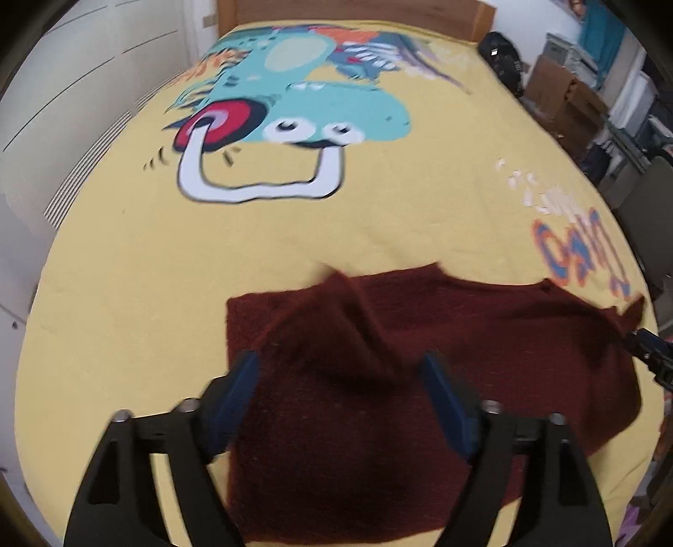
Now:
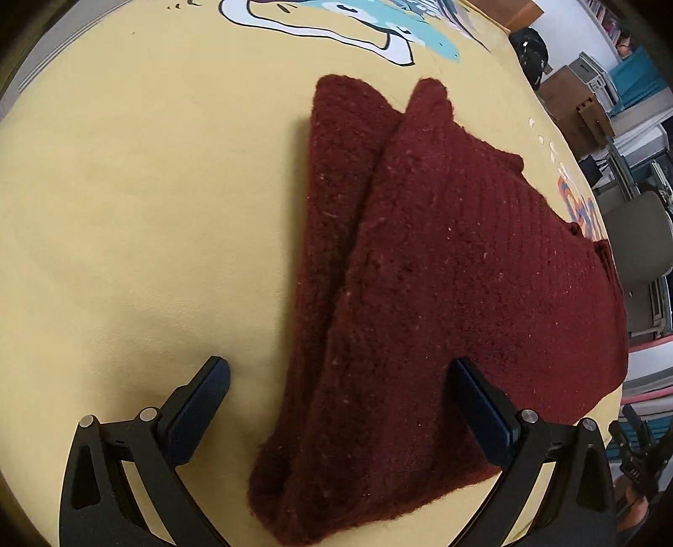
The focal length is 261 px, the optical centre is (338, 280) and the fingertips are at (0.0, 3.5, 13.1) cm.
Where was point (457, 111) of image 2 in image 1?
[382, 226]
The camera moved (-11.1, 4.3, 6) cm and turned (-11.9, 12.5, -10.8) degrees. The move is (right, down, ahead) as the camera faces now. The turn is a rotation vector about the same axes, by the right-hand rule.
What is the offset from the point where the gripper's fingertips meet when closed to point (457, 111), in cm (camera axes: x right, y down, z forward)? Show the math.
Same point in image 1: (382, 226)
Lens distortion: too large to triangulate
Depth by eye ≈ 20.7 cm
Right of the camera ≈ 12.5 cm
Down from the camera ≈ -17.7 cm
Offset = (right, down, depth) - fingertips = (12.5, -17.7, 20.7) - (0.0, 3.5, 13.1) = (12.5, -21.2, 7.6) cm
Is that point where the fingertips would close? no
